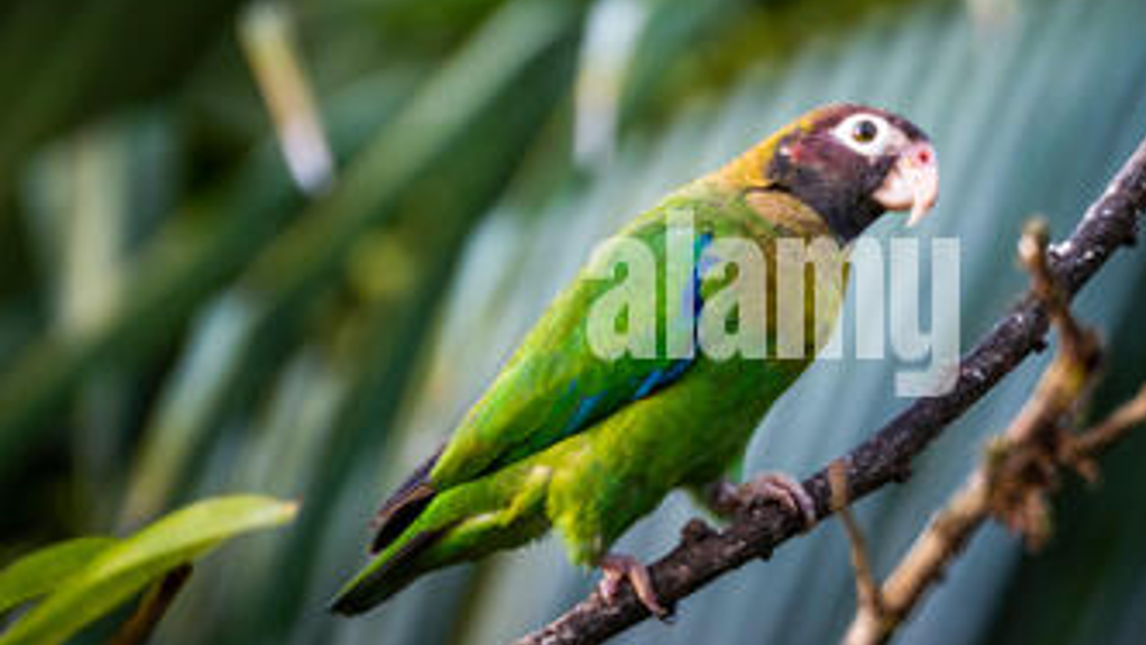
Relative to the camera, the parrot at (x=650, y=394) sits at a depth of 74 centimetres.
